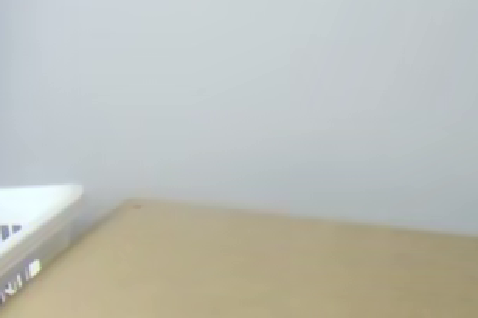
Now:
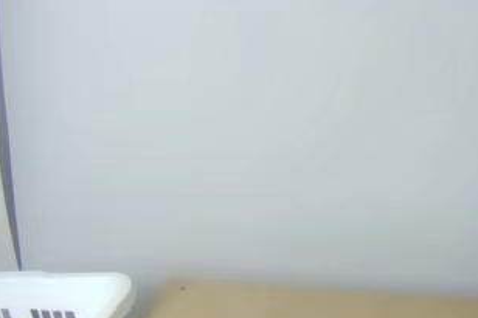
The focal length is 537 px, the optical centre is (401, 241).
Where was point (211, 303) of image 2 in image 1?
[167, 221]
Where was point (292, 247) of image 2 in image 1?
[256, 182]
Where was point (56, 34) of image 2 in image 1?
out of view
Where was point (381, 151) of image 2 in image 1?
[357, 84]
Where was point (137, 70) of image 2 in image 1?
out of view
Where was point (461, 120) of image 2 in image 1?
[442, 58]
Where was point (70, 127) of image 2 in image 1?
[41, 50]
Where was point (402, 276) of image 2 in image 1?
[370, 220]
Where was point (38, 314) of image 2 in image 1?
out of view
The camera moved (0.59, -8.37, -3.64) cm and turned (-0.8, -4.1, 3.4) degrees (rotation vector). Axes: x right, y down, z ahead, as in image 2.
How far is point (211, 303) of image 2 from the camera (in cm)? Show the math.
In image 1: (167, 221)
Lens distortion: too large to triangulate
Depth by eye ≈ 56.9 cm
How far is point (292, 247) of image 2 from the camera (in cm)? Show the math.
In image 1: (256, 182)
Lens distortion: small
Corrected for the turn = (256, 182) rotated by (0.8, 4.1, -3.4) degrees = (293, 183)
Shift in y = 183 − 247 = -64 px
Pixels from centre = 183 − 241 = -58 px
Depth = (focal length × move down − pixels from centre × move ahead) ÷ shift = (537 × (-8.37) − (-58) × (-3.64)) ÷ (-64) = (-4494.69 − 211.12) ÷ (-64) = -4705.81 ÷ (-64) = 73.5 cm
